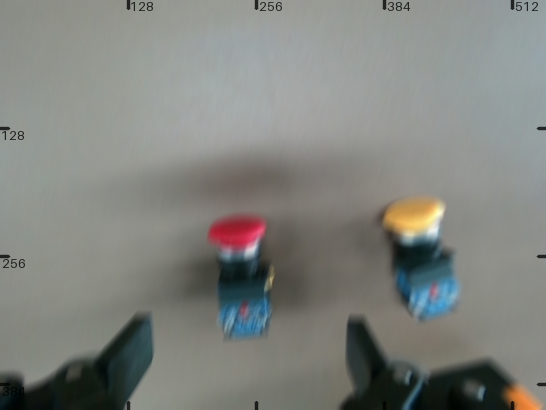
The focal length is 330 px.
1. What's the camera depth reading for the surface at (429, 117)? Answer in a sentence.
The image puts the surface at (429, 117) at a depth of 23.4cm.
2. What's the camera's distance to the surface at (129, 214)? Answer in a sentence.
In this image, the depth of the surface at (129, 214) is roughly 23.6cm.
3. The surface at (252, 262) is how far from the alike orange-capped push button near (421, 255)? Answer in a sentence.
The alike orange-capped push button near (421, 255) and the surface at (252, 262) sit about 11.8cm from each other.
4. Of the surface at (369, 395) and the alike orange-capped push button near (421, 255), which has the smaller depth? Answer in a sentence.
In the depth comparison of the surface at (369, 395) and the alike orange-capped push button near (421, 255), the closer one is the surface at (369, 395).
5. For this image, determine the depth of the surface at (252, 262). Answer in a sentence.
Along the camera's viewing axis, the surface at (252, 262) is 22.5cm out.
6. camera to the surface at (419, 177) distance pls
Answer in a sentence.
The surface at (419, 177) lies at roughly 24.3cm from the camera.
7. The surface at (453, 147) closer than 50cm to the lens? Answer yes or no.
Yes.
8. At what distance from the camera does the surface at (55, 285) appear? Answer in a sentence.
From the viewpoint of this photo, the surface at (55, 285) is 24.4cm away.
